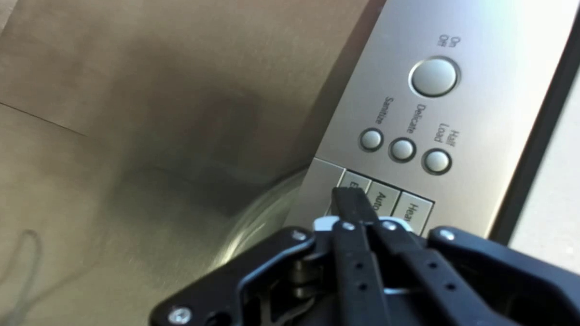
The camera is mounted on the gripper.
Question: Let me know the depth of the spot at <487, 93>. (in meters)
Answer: 0.173 m

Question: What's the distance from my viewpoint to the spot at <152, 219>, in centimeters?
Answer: 77.0 cm

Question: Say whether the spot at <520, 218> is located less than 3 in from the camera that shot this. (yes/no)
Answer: No

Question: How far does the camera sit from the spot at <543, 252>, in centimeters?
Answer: 15.1 cm

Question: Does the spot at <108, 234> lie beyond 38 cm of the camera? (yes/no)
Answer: Yes

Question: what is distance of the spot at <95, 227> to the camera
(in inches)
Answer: 30.4 in

